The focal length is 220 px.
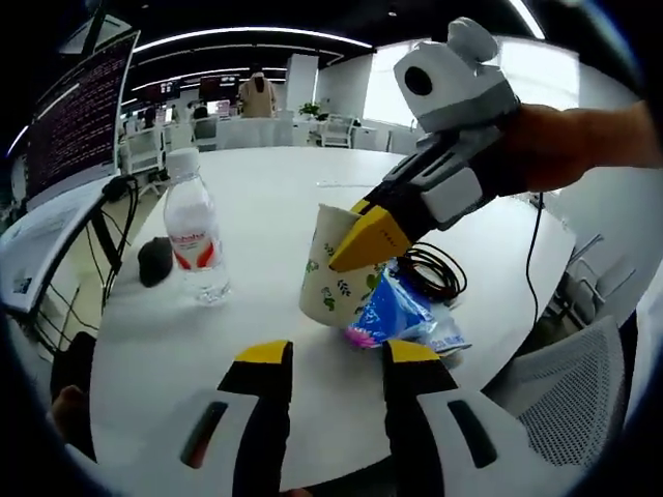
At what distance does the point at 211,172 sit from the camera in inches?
24.40

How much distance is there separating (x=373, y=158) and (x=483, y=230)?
0.67 m

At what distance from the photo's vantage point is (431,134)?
14.5 cm

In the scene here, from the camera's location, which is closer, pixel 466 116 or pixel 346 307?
pixel 466 116

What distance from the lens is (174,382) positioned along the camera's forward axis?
136 millimetres

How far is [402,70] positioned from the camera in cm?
10.8

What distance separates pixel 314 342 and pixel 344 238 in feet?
0.44

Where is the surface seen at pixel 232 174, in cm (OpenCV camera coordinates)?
(-33.4, -22.9, 60.8)

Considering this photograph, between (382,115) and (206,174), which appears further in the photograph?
(382,115)

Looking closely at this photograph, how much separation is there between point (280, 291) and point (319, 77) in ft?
23.55

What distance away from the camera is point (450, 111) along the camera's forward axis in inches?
4.16

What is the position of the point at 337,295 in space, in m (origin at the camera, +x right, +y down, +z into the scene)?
(-0.001, 0.032, 0.140)

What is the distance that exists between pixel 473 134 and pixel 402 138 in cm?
180.0

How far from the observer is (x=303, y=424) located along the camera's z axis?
0.14m

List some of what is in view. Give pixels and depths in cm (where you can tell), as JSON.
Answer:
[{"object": "blue snack packet", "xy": [404, 316], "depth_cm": 20.7}, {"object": "coiled black cable", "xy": [435, 269]}, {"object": "white paper cup", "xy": [332, 285], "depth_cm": 13.9}, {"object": "round white table", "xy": [269, 197], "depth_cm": 49.0}, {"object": "clear water bottle", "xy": [197, 243]}]

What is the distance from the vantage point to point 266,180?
58.2 cm

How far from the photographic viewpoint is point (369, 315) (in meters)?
0.22

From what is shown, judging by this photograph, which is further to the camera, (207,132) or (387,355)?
(207,132)
